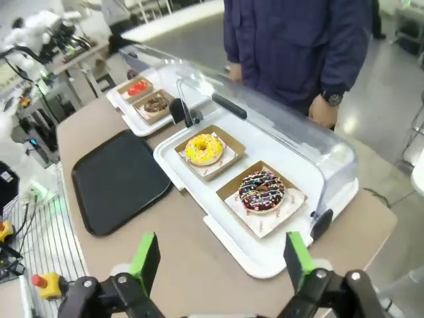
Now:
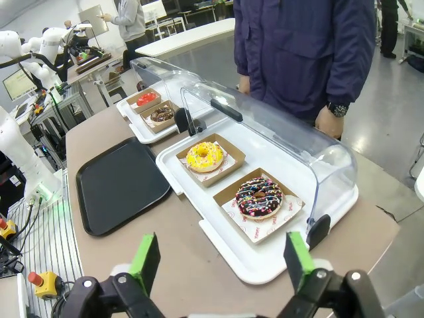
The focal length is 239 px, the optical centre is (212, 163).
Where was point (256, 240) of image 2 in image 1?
[261, 235]
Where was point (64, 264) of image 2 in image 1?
[66, 263]
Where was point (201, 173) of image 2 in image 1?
[201, 166]
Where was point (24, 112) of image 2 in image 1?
[11, 106]
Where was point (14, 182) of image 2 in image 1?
[6, 178]
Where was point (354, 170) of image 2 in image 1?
[357, 165]
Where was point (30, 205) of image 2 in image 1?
[26, 204]
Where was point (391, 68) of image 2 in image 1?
[381, 49]
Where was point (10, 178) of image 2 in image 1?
[2, 174]
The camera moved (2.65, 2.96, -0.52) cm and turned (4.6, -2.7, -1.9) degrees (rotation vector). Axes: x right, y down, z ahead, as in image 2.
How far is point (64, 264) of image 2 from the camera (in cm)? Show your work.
Match in image 1: (66, 263)
Lens distortion: too large to triangulate
Depth ≈ 63.2 cm
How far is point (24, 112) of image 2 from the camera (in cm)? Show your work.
Match in image 1: (11, 106)
Lens distortion: too large to triangulate
Depth ≈ 195.5 cm
